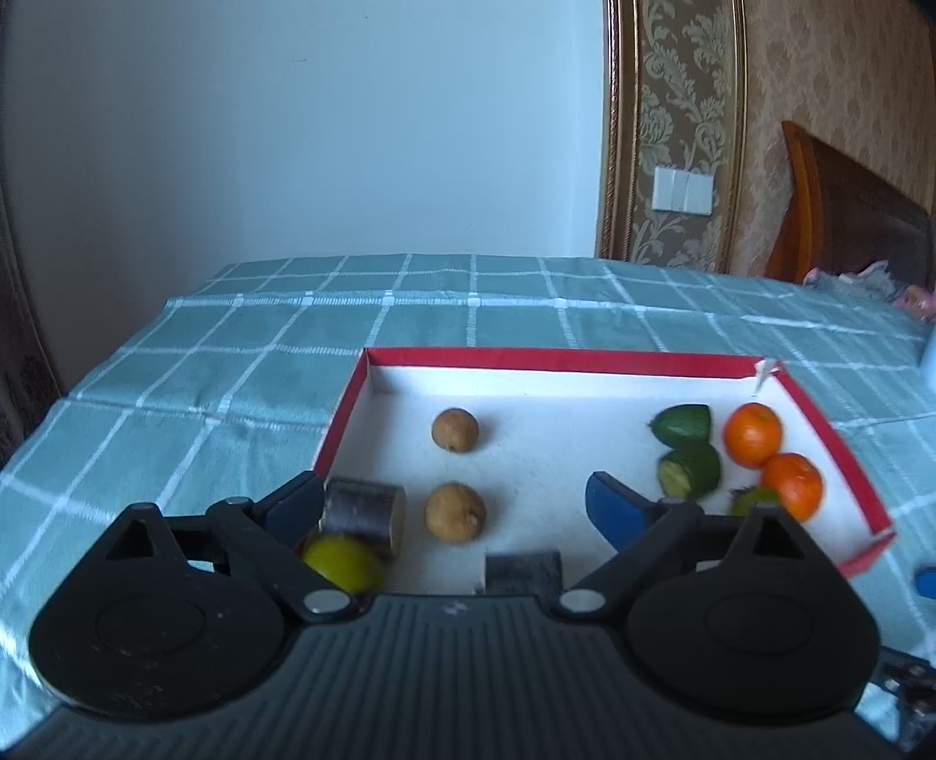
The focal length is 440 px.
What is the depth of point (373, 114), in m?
0.661
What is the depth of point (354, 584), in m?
0.150
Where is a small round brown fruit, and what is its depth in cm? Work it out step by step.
Pixel: (456, 513)
Edge pixels: (426, 503), (483, 523)
Apparent size = sqrt((483 - 426)**2 + (523 - 503)**2) = 60 px
Physical size ~ 2.7 cm
Depth = focal length * physical size / apparent size = 440 * 2.7 / 60 = 19.8 cm
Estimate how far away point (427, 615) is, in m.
0.057
